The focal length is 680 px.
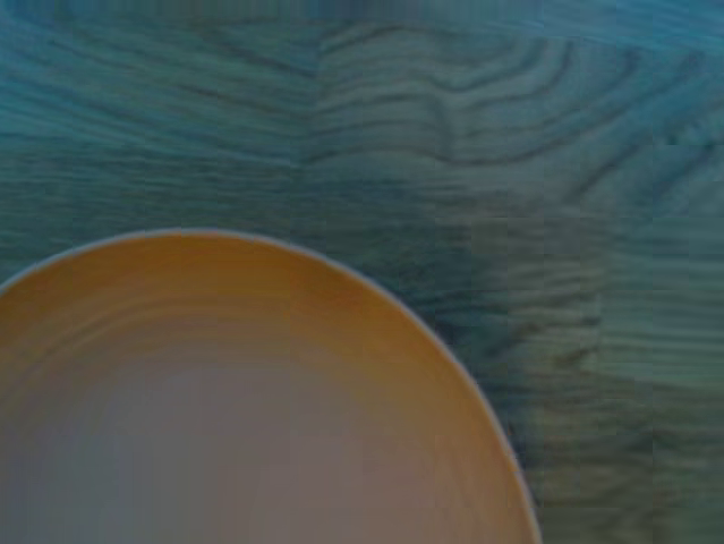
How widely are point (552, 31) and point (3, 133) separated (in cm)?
18.5

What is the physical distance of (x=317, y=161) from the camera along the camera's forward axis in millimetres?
224

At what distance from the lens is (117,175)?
22.6 centimetres

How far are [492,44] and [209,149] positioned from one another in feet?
0.33

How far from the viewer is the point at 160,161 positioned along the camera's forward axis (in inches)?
8.92

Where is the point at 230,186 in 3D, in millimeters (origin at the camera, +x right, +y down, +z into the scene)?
(-43, -28, 224)

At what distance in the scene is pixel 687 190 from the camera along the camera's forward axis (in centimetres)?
21.6

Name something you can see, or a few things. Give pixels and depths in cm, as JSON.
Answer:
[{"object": "plate", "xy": [227, 398], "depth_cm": 20.6}]

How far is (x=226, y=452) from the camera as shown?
0.20 metres

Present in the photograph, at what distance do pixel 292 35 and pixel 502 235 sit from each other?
0.10 metres

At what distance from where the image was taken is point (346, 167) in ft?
0.73

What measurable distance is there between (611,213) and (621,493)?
8.6cm

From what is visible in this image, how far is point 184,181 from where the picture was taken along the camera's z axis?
0.23m

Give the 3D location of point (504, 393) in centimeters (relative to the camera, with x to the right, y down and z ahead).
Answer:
(4.4, 3.8, 21.0)

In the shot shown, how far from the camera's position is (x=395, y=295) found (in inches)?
8.49
